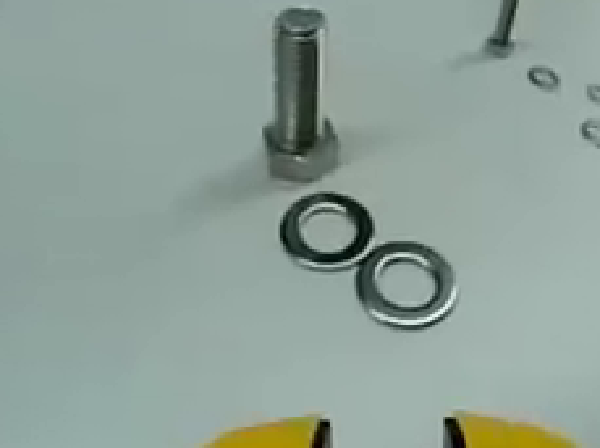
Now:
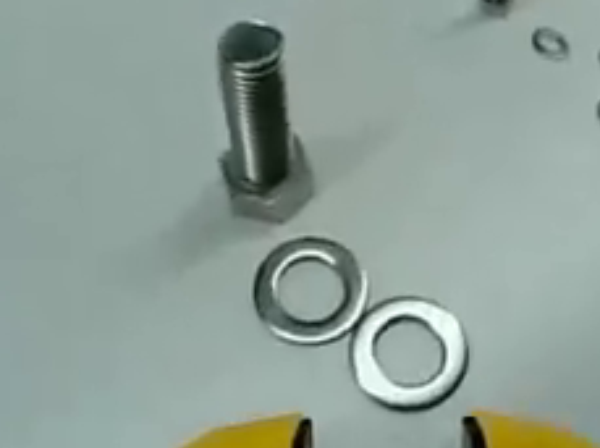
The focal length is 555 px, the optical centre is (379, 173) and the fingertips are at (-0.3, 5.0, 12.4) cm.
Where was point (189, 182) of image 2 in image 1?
[231, 152]
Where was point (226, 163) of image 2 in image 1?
[268, 130]
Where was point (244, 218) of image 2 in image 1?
[277, 179]
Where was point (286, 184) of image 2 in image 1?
[316, 149]
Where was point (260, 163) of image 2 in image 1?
[298, 119]
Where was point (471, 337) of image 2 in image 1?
[461, 283]
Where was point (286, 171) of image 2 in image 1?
[316, 138]
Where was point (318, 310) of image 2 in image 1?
[333, 245]
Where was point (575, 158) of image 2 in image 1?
[561, 167]
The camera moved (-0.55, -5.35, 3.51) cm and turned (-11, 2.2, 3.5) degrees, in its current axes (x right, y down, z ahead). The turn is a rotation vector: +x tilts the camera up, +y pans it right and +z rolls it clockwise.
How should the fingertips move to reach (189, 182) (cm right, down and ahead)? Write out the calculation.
Match in image 1: (231, 152)
Lens distortion: small
Corrected for the turn = (231, 152) rotated by (11, -2.2, -3.5) degrees = (200, 53)
Parallax in y = 53 − 182 = -129 px
Pixels from centre = 53 − 173 = -120 px
Depth = (focal length × move down − pixels from centre × move ahead) ÷ parallax = (555 × (-5.35) − (-120) × 3.51) ÷ (-129) = (-2969.25 − (-421.2)) ÷ (-129) = -2548.05 ÷ (-129) = 19.8 cm
Right of the camera ≈ -7.0 cm
Down from the camera ≈ 0.3 cm
From the fingertips = (right, down, depth) − fingertips = (-7.0, 0.3, 19.8) − (-0.3, 5.0, 12.4) = (-6.7, -4.7, 7.4) cm
Between the fingers? no
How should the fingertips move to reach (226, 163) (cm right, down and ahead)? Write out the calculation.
Match in image 1: (268, 130)
Lens distortion: small
Corrected for the turn = (268, 130) rotated by (11, -2.2, -3.5) degrees = (236, 27)
Parallax in y = 27 − 163 = -136 px
Pixels from centre = 27 − 173 = -146 px
Depth = (focal length × move down − pixels from centre × move ahead) ÷ parallax = (555 × (-5.35) − (-146) × 3.51) ÷ (-136) = (-2969.25 − (-512.46)) ÷ (-136) = -2456.79 ÷ (-136) = 18.1 cm
Right of the camera = (x − centre x) × depth ÷ focal length = (226 − 379) × 18.1 ÷ 555 = -5.0 cm
Down from the camera = (y − centre y) × depth ÷ focal length = (163 − 173) × 18.1 ÷ 555 = -0.3 cm
From the fingertips = (right, down, depth) − fingertips = (-5.0, -0.3, 18.1) − (-0.3, 5.0, 12.4) = (-4.7, -5.3, 5.7) cm
Between the fingers? no
